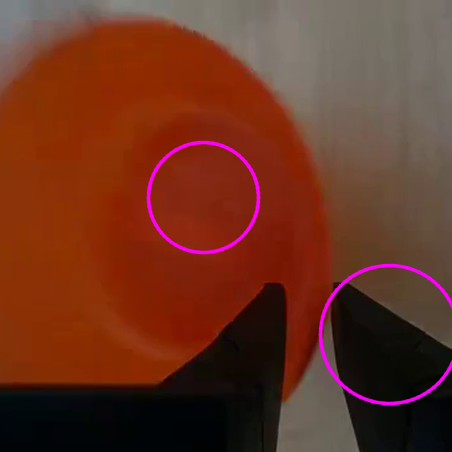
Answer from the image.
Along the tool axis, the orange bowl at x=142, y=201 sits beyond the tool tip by five centimetres.
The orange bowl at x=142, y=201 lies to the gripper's left.
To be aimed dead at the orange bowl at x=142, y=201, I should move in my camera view up.
